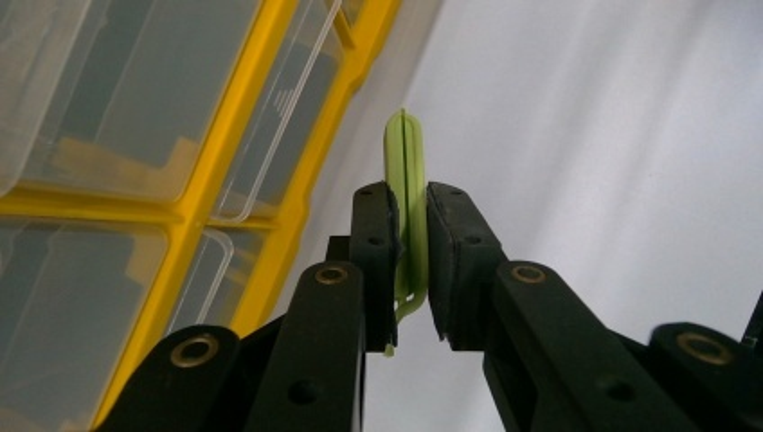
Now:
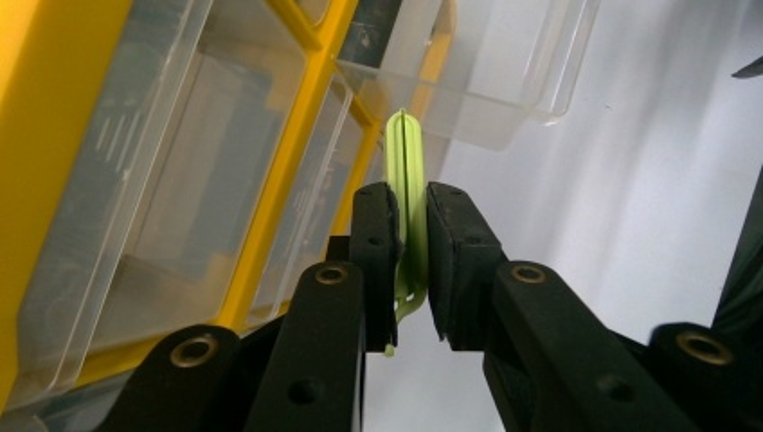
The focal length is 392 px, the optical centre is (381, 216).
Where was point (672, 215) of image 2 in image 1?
[721, 146]
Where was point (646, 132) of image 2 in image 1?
[698, 32]
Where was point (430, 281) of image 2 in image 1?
on the gripper
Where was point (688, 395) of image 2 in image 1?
on the gripper
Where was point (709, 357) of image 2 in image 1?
on the gripper
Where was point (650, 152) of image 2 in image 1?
[700, 60]
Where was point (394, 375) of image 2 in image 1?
hidden
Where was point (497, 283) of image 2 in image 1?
on the gripper
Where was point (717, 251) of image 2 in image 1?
out of view
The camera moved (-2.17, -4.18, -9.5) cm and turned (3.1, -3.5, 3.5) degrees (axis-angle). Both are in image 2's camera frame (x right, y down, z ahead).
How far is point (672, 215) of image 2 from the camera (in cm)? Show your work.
Same point in image 1: (721, 146)
Lens distortion: small
Corrected for the turn = (721, 146) rotated by (-3.1, 3.5, -3.5) degrees = (757, 142)
Parallax in x = 757 - 672 = 85 px
Pixels from centre = 757 - 381 = 376 px
Depth = (focal length * move right - pixels from centre * move ahead) / parallax = (392 * (-2.17) - 376 * (-9.5)) / 85 = (-850.64 - (-3572)) / 85 = 2721.36 / 85 = 32.0 cm
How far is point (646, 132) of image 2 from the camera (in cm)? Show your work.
Same point in image 1: (698, 32)
Lens distortion: small
Corrected for the turn = (698, 32) rotated by (-3.1, 3.5, -3.5) degrees = (719, 28)
Parallax in y = 28 - 132 = -104 px
Pixels from centre = 28 - 216 = -188 px
Depth = (focal length * move down - pixels from centre * move ahead) / parallax = (392 * (-4.18) - (-188) * (-9.5)) / (-104) = (-1638.56 - 1786) / (-104) = -3424.56 / (-104) = 32.9 cm
